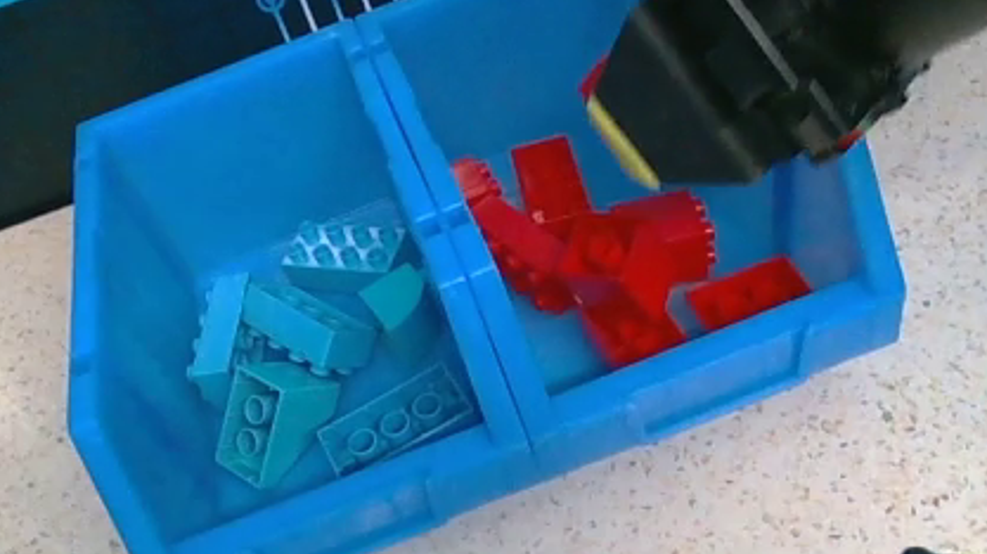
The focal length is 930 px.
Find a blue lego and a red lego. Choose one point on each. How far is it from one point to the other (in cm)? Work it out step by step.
Blue lego: pixel (280, 403), depth: about 41.0 cm
Red lego: pixel (770, 285), depth: about 39.5 cm
Difference in the image plane: about 21.9 cm
Depth difference = 41.0 - 39.5 = 1.5 cm
Straight-line distance = sqrt(difference in the image plane^2 + depth difference^2) = sqrt(21.9^2 + 1.5^2) = 22.0 cm
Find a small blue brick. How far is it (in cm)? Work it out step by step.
Position in the image: (306, 327)
Edges: (245, 299), (367, 361)
Size in the image = sqrt((367 - 245)^2 + (361 - 299)^2) = 137 px
True size: about 7.0 cm
Distance from the camera = focal length * true size / size in the image = 930 * 7.0 / 137 = 47.5 cm
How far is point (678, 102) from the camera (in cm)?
26.0
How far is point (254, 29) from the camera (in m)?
0.587
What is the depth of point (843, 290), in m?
0.347
